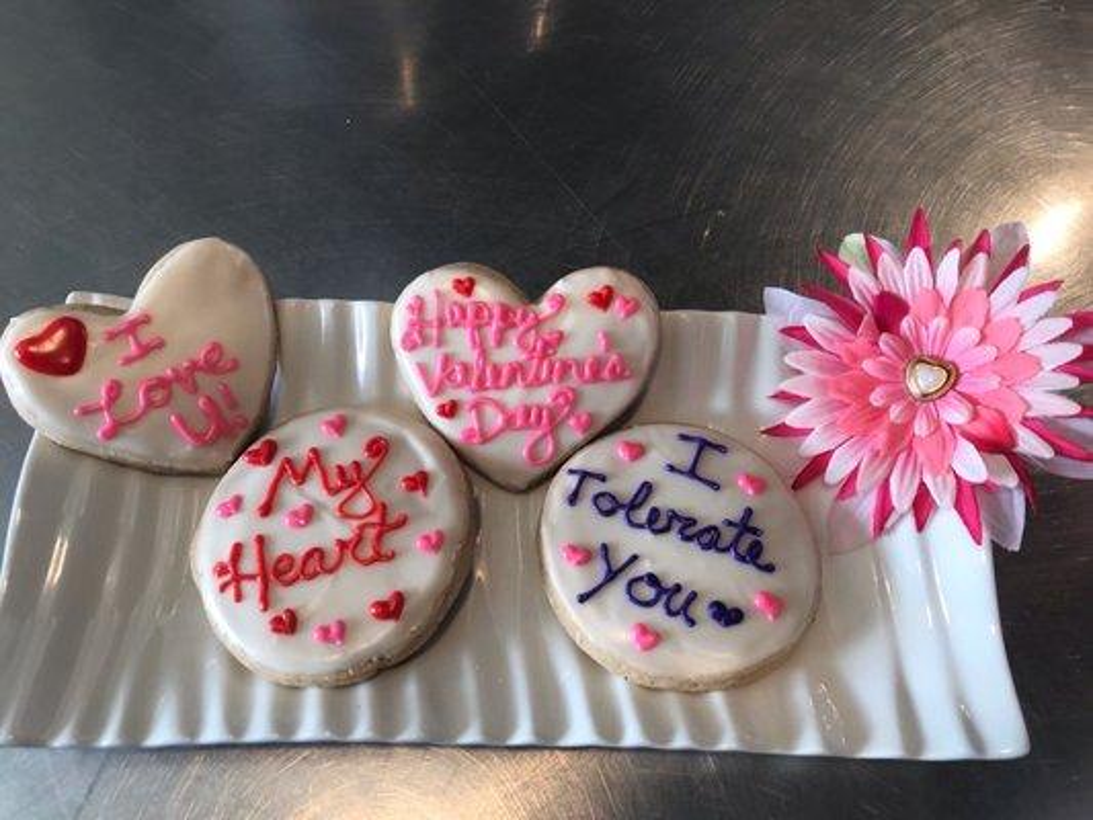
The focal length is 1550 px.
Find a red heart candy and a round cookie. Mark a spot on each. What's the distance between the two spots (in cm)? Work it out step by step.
Red heart candy: pixel (56, 347), depth ≈ 45.1 cm
Round cookie: pixel (677, 558), depth ≈ 44.2 cm
Gap across the image ≈ 19.0 cm
Depth gap = 45.1 - 44.2 = 0.9 cm
Distance = √(gap across the image² + depth gap²) = √(19.0² + 0.9²) = 19.0 cm
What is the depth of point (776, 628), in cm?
43.4
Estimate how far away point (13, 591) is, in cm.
43.3
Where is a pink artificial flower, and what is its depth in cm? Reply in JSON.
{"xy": [934, 382], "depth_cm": 43.4}
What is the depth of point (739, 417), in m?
0.474
